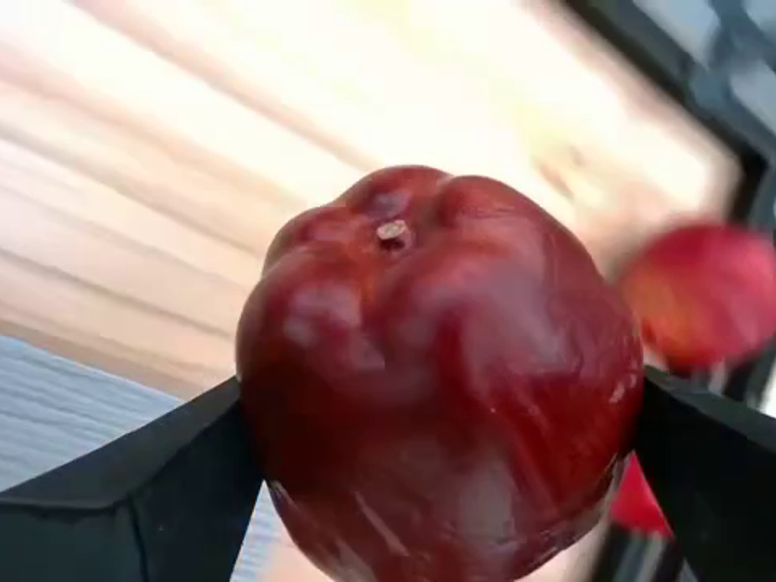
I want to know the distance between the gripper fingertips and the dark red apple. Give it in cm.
Close to 3.8 centimetres.
